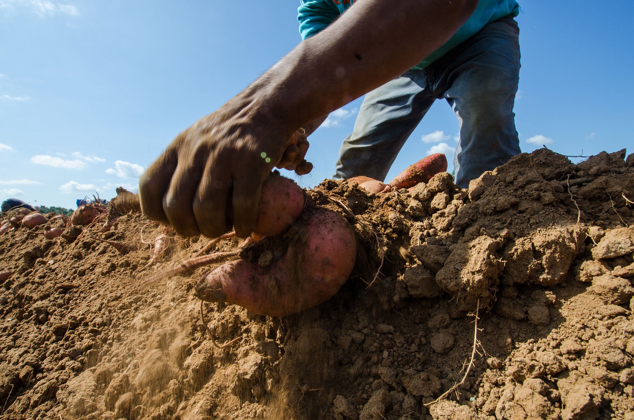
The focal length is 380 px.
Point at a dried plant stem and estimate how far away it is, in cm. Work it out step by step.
Pixel: (470, 361)
Edge pixels: (433, 403), (479, 299)
Apparent size = √((479 - 433)² + (403 - 299)²) = 114 px
True size ≈ 11.0 cm
Distance = focal length × true size / apparent size = 380 × 11.0 / 114 = 36.7 cm
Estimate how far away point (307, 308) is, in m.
0.504
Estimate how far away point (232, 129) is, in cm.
37.9
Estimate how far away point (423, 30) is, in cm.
39.7
